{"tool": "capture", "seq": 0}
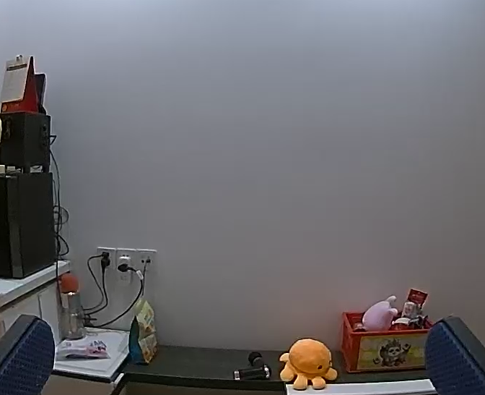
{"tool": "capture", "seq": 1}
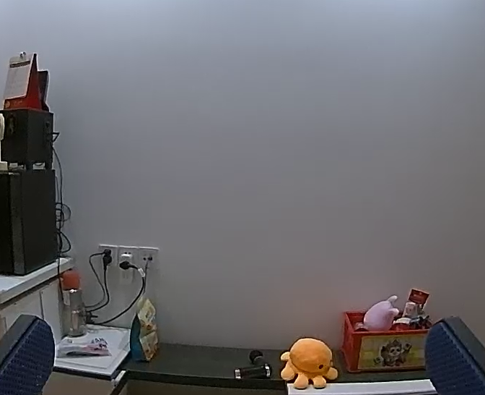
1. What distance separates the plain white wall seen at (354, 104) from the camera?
around 1.59 m
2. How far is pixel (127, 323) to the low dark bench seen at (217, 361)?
around 0.41 m
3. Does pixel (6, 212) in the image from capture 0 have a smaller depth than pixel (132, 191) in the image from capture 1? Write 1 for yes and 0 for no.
1
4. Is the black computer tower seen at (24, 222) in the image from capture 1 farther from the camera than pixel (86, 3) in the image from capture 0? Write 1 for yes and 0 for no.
0
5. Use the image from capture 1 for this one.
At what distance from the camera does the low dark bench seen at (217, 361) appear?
around 1.53 m
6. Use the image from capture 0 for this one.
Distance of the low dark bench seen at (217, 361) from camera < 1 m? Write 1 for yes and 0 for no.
0
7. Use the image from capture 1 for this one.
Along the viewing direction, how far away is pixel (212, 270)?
around 1.67 m
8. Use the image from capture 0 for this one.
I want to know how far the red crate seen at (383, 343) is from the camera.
around 1.42 m
